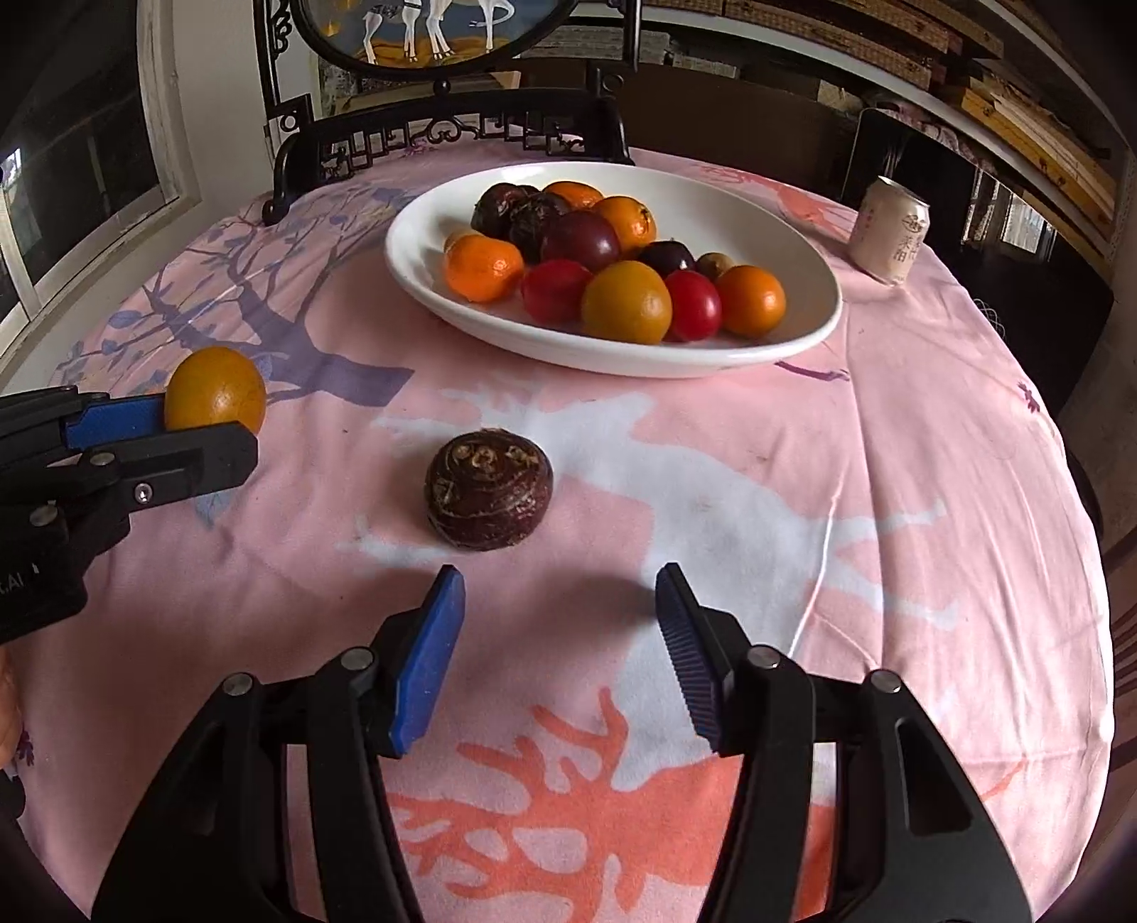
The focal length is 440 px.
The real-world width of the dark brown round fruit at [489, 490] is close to 39 millimeters.
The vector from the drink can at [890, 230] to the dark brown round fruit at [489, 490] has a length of 379 millimeters.
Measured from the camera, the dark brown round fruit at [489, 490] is 122 millimeters away.
